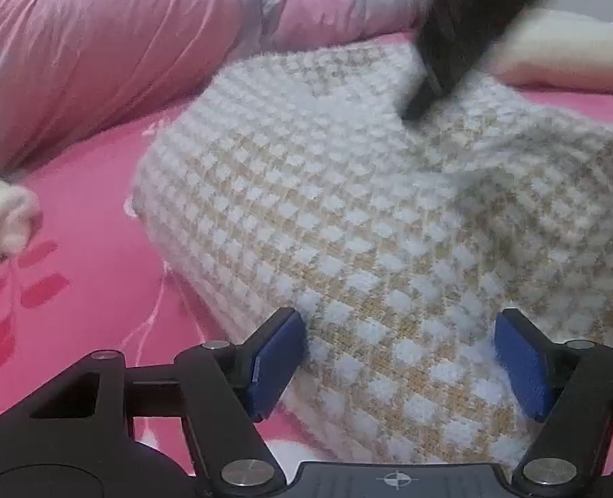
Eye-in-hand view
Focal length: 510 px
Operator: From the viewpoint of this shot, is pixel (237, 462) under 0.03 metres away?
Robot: no
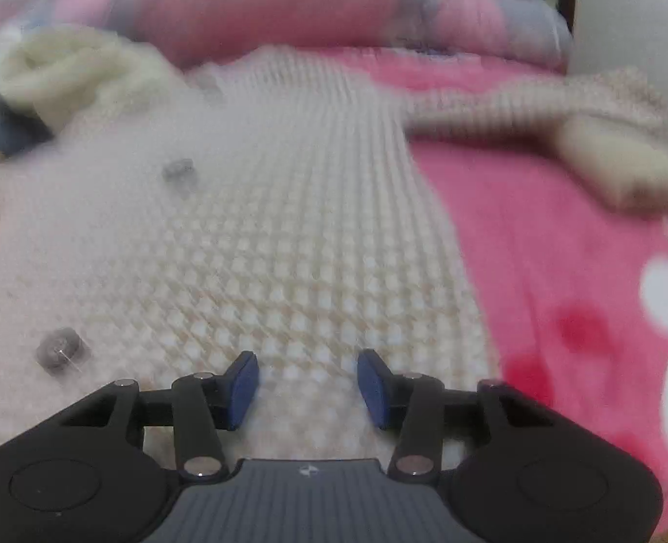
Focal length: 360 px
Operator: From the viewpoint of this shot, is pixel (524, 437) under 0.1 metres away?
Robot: yes
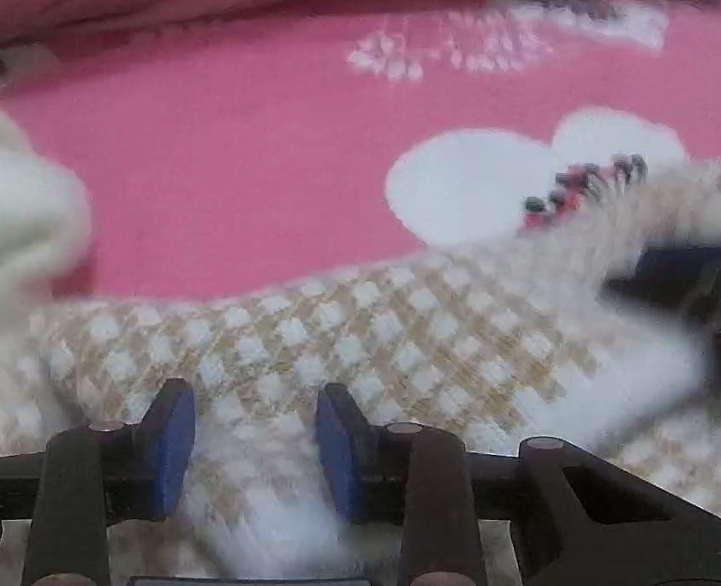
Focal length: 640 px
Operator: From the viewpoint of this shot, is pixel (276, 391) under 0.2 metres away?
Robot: yes
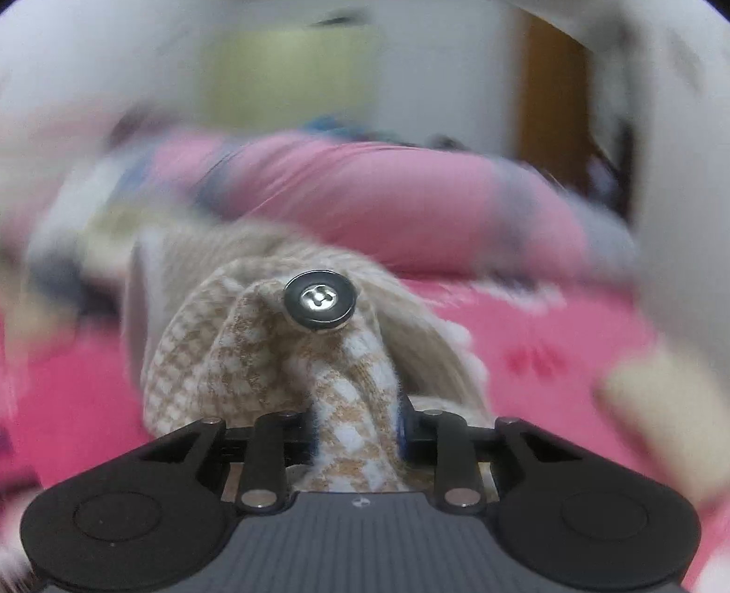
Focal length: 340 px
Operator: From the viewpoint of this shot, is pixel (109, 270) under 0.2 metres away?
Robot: no
